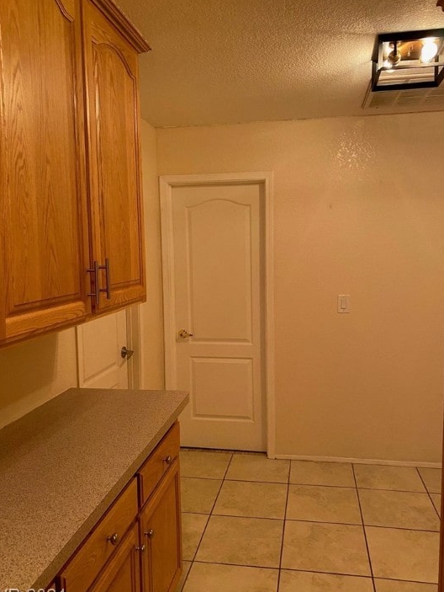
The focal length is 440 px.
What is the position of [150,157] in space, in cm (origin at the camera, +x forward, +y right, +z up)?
(320, -53, 102)

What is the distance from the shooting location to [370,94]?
2.55 m

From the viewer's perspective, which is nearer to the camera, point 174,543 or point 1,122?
point 1,122

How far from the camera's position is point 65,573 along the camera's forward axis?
3.36 ft

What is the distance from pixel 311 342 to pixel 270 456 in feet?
3.12

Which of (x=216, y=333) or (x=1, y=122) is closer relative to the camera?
(x=1, y=122)

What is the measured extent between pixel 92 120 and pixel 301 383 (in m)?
2.41

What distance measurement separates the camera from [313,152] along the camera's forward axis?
3.11 meters

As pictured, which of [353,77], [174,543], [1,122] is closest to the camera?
[1,122]

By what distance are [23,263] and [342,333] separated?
8.15ft

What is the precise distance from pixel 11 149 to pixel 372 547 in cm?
250

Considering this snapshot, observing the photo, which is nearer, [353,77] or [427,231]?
[353,77]

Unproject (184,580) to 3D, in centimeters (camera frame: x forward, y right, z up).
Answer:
(212, -18, -137)

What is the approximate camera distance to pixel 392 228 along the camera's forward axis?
10.0 feet

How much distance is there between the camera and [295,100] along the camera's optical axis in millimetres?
2729

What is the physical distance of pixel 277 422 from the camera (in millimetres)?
3347

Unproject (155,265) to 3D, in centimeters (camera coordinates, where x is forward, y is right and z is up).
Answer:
(331, -51, 23)

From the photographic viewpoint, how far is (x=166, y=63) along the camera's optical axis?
219 centimetres

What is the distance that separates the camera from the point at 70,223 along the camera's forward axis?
1415 mm

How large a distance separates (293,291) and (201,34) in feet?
6.02

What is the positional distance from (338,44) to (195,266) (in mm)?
1845

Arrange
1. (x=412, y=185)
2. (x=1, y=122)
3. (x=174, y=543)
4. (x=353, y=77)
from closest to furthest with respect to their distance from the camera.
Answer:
1. (x=1, y=122)
2. (x=174, y=543)
3. (x=353, y=77)
4. (x=412, y=185)

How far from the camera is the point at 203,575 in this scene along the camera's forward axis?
215cm
